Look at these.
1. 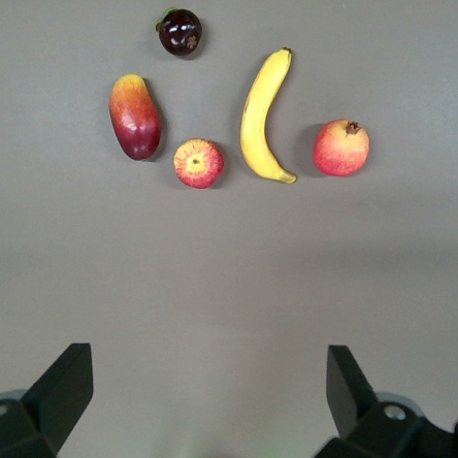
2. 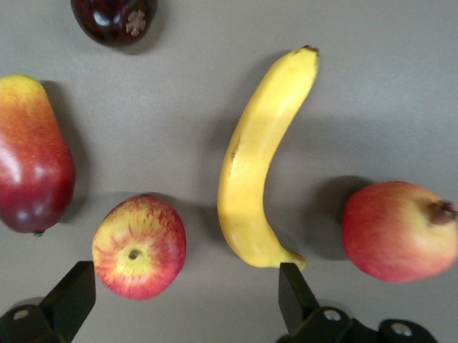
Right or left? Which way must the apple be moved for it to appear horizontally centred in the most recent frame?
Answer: Right
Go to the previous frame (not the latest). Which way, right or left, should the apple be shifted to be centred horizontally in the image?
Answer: Left
